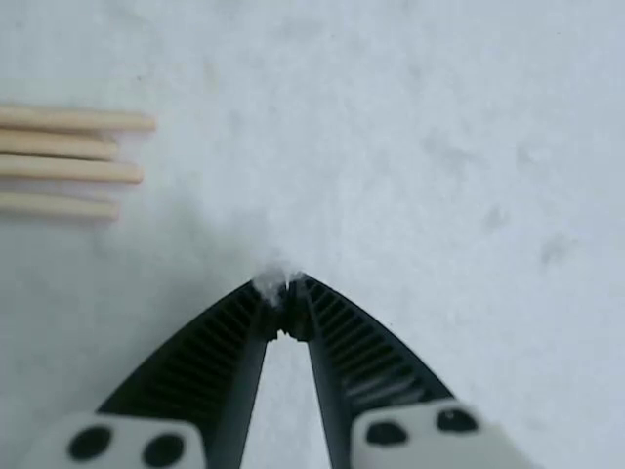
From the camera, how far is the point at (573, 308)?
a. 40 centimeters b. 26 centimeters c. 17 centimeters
c
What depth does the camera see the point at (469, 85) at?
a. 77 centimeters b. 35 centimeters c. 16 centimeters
c
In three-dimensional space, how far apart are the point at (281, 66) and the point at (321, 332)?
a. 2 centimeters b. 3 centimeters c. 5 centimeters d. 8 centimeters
d
